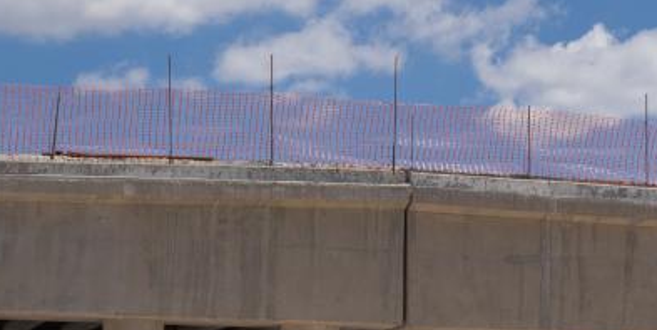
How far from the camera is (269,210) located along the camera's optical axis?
85.9 ft

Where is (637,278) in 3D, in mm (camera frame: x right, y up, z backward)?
(5375, -1976, -27730)

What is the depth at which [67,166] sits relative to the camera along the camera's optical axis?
2562cm

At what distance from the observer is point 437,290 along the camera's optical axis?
26.7m

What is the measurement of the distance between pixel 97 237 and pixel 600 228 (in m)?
8.60

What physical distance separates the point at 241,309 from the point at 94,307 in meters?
2.37

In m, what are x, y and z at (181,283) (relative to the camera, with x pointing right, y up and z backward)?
(-2.39, -1.93, -25.91)

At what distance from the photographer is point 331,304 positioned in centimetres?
2627

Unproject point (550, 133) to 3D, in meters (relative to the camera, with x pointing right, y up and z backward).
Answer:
(3.90, 0.55, -28.09)

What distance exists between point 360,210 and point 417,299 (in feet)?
5.84

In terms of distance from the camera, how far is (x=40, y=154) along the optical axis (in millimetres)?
26552

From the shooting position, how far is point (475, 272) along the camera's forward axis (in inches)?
1061

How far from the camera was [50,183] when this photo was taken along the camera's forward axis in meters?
25.5

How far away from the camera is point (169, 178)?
1015 inches

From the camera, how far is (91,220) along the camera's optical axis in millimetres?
25753

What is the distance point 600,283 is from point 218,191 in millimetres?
6900

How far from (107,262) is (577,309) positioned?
8072 mm

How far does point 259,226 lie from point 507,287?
4.41 m
